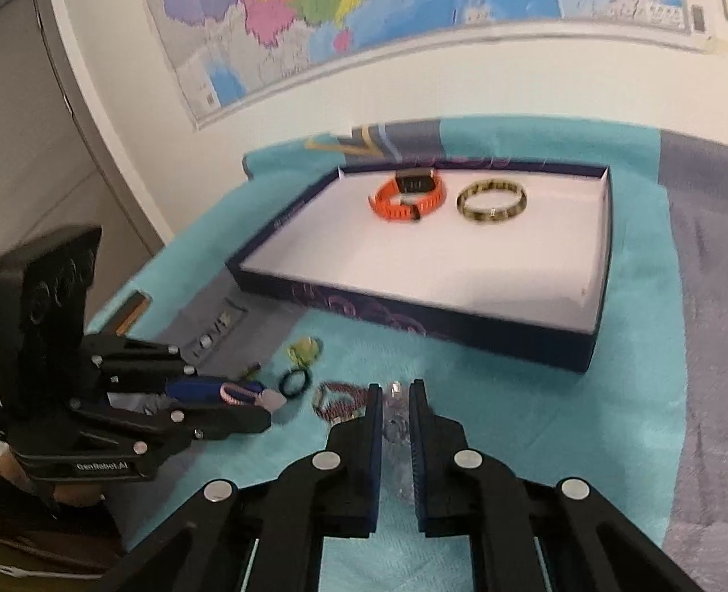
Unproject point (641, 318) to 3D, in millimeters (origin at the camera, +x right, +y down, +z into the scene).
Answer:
(157, 12, 152)

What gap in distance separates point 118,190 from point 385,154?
1.27m

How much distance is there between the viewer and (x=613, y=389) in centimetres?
13.3

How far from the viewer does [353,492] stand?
2.79 inches

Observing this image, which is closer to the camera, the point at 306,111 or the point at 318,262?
the point at 318,262

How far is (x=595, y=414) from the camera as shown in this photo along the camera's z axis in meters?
0.13

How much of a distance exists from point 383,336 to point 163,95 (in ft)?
2.96

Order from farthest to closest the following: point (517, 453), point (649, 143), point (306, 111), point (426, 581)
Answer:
1. point (306, 111)
2. point (649, 143)
3. point (517, 453)
4. point (426, 581)

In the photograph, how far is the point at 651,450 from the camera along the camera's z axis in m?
0.10

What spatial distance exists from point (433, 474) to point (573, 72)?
375 millimetres

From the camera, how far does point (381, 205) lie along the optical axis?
30.9 cm

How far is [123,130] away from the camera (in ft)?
3.22

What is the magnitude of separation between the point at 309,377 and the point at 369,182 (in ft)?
0.81

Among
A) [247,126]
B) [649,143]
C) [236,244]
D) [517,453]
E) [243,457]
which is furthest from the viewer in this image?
[247,126]

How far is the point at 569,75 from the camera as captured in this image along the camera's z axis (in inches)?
10.04

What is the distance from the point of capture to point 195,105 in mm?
647

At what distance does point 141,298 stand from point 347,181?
0.31m

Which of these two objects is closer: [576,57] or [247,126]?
[576,57]

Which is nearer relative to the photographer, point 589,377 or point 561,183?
point 589,377

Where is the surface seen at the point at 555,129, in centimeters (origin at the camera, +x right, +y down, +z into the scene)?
(19.5, -17.7, 29.3)

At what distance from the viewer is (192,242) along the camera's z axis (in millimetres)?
484

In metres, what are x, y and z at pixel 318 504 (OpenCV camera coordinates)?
(-0.011, 0.046, 0.067)

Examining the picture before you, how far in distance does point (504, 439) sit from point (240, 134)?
0.71 m
